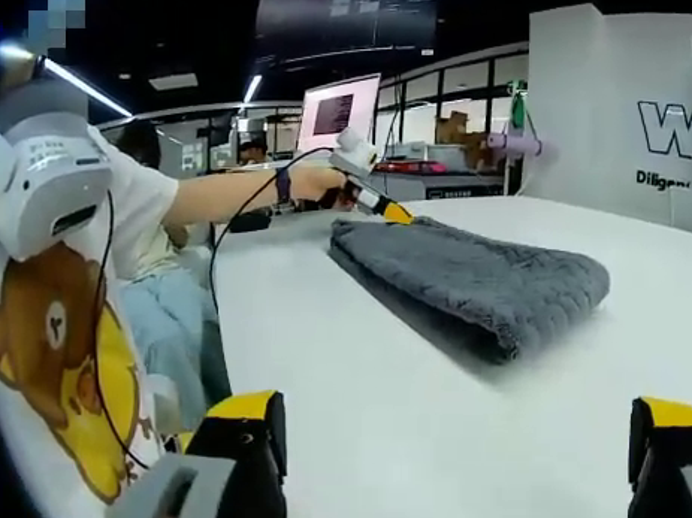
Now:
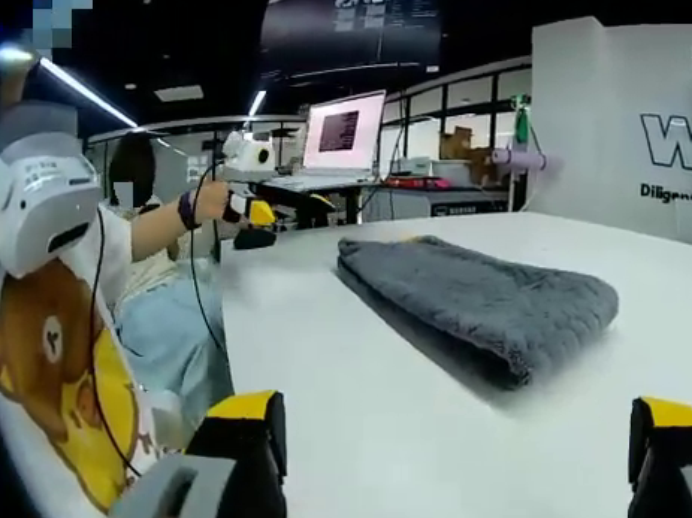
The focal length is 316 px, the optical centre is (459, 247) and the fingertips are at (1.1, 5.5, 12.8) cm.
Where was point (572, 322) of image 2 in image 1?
[561, 298]
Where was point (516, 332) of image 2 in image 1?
[505, 307]
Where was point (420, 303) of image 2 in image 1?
[410, 280]
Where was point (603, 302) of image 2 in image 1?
[593, 280]
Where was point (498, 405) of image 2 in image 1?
[486, 379]
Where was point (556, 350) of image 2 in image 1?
[545, 324]
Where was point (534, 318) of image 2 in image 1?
[523, 294]
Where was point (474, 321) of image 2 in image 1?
[463, 297]
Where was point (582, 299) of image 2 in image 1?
[572, 276]
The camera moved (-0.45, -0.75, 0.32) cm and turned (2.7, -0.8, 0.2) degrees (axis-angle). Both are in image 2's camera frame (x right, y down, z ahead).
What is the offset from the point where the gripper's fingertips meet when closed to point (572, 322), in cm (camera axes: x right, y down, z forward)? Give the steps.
In image 1: (561, 298)
Lens distortion: small
Corrected for the turn = (561, 298) rotated by (-2.7, 0.8, -0.2) degrees = (567, 313)
Parallax in y = 313 - 322 = -9 px, too small to triangulate
Estimated depth ≈ 23.7 cm
Right of the camera ≈ 9.0 cm
Down from the camera ≈ 6.1 cm
From the fingertips = (right, down, depth) - fingertips = (9.0, 6.1, 23.7) - (1.1, 5.5, 12.8) = (7.9, 0.6, 10.9) cm
Is that point where the fingertips would close? no
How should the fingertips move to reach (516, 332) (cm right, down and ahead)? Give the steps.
In image 1: (505, 307)
Lens distortion: too large to triangulate
Estimated depth ≈ 21.4 cm
Right of the camera ≈ 4.0 cm
Down from the camera ≈ 6.0 cm
From the fingertips = (right, down, depth) - fingertips = (4.0, 6.0, 21.4) - (1.1, 5.5, 12.8) = (2.9, 0.5, 8.6) cm
Is that point where the fingertips would close? no
